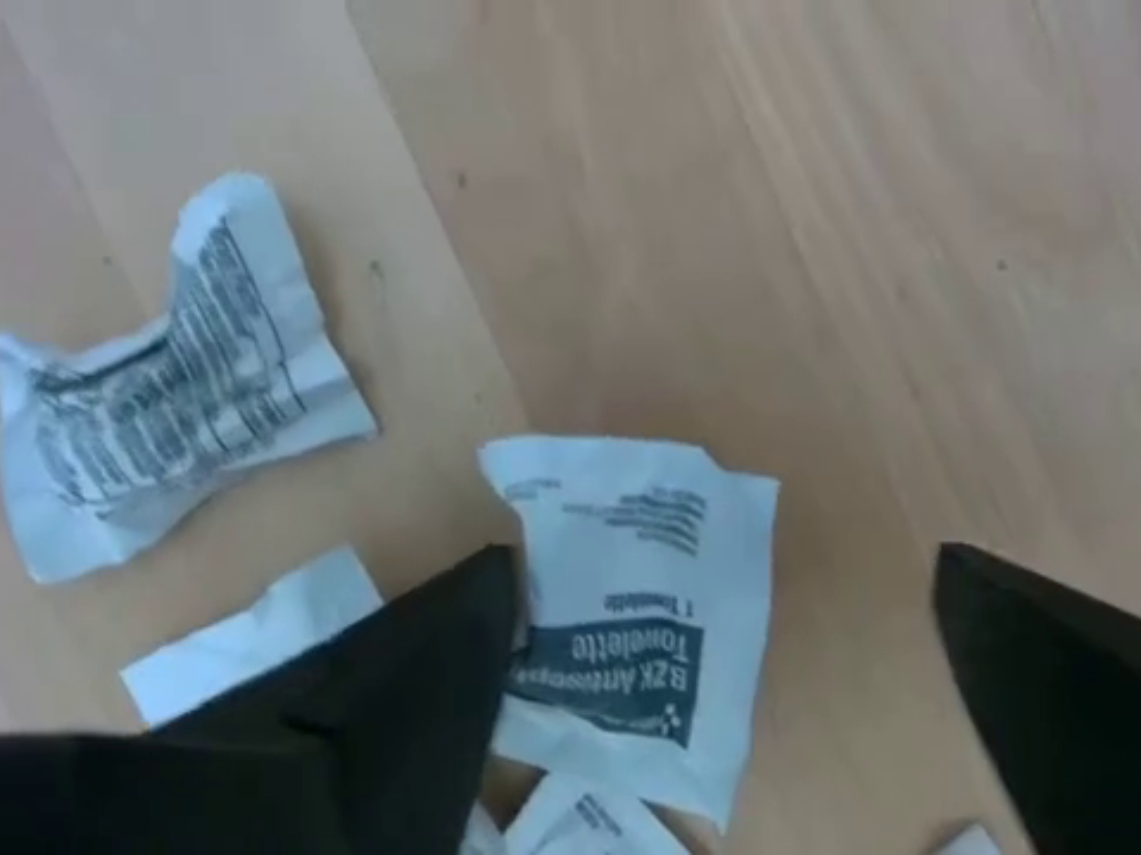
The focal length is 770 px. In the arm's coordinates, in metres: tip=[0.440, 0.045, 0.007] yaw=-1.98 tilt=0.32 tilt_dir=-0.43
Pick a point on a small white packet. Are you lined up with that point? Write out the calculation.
Small white packet: at (319, 597)
Going straight down, the gripper lands at: (719, 564)
Error right in the image ≈ -0.059 m
Error up in the image ≈ -0.005 m
Image right, in the arm's axes = (cos(yaw), sin(yaw)) = (cos(-1.98), sin(-1.98)) = (-0.398, -0.917)
Image up, in the arm's axes = (-sin(yaw), cos(yaw)) = (0.917, -0.398)
Move = error right × image right + error up × image up = -0.059 × (-0.398, -0.917) + (-0.005) × (0.917, -0.398) = (0.019, 0.056) m
Target = tip + move = (0.440, 0.045) + (0.019, 0.056) = (0.459, 0.101) m
Distance to move = √(0.019² + 0.056²) = 0.059 m
Lined up (within 0.02 m)? 0.059 ≥ 0.02, so no
